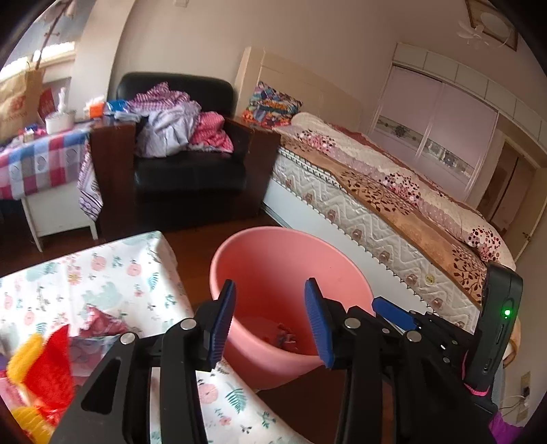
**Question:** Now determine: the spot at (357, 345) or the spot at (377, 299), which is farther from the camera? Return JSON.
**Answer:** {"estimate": "spot at (377, 299)"}

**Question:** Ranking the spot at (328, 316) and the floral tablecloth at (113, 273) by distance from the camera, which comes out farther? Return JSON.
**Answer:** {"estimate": "floral tablecloth at (113, 273)"}

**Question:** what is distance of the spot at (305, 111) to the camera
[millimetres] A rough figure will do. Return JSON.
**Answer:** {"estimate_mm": 1710}

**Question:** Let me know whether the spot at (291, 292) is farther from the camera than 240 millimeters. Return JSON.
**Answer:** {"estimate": true}

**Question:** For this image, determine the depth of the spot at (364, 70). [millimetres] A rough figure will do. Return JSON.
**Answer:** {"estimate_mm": 1868}

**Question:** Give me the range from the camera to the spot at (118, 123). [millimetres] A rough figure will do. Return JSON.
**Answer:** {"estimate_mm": 576}

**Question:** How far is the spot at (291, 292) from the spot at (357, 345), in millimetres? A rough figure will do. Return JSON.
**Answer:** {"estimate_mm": 331}

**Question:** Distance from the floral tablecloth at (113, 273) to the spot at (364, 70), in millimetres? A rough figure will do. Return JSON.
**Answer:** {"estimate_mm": 2993}

